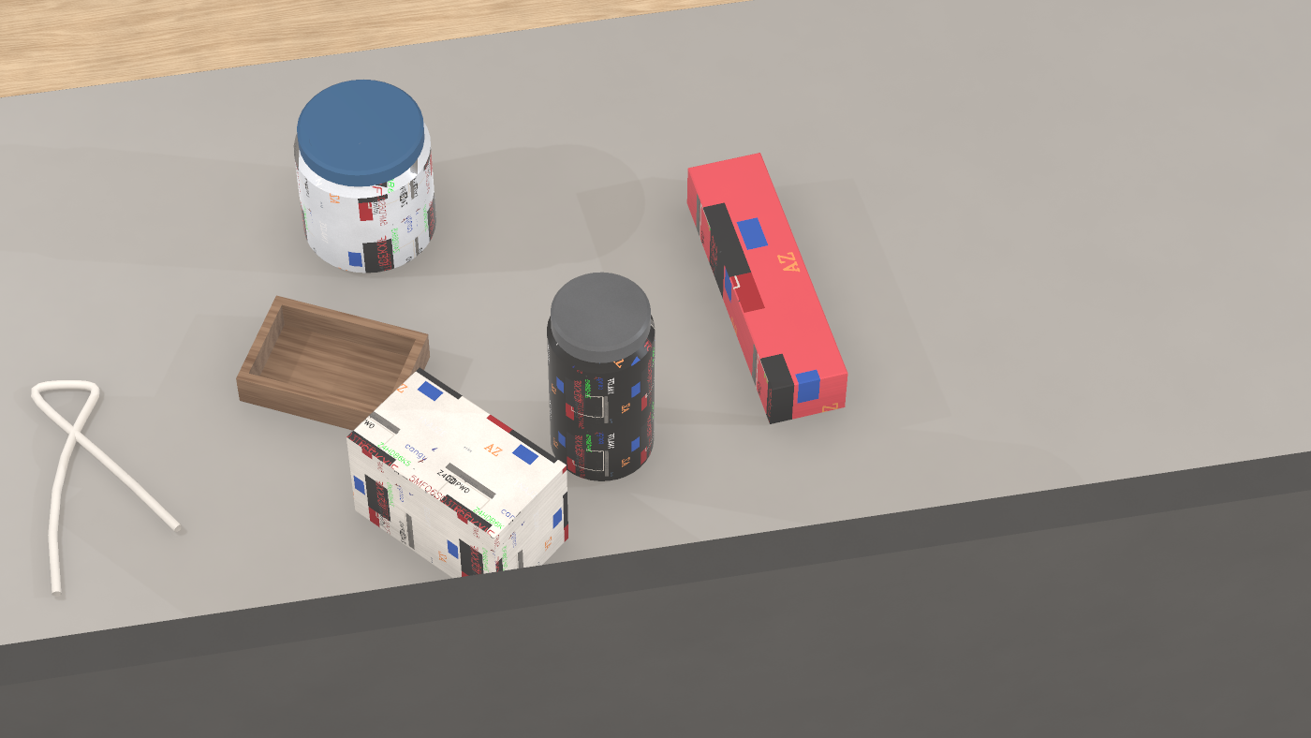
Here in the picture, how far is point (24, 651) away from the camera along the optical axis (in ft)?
4.47

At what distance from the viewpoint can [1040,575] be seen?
143.2cm

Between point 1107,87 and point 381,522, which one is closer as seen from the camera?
point 381,522

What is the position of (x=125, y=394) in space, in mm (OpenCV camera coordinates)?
(-332, 16, 2032)

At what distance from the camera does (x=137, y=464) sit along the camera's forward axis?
2000 mm

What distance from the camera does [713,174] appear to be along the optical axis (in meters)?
2.09

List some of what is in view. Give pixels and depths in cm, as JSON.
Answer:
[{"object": "box", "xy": [457, 481], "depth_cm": 189.9}]

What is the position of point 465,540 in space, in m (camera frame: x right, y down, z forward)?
(-0.111, 0.101, 1.904)

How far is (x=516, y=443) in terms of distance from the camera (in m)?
1.92

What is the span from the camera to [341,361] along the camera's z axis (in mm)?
2045

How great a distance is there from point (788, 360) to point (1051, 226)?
0.744ft

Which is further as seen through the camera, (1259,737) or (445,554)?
(445,554)

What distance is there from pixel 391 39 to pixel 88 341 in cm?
118.7

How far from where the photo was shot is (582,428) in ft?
6.39

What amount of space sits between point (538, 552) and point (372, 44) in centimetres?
134.1

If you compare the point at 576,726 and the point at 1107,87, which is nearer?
the point at 576,726

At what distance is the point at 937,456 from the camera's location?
2.01m

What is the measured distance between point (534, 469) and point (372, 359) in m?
0.19
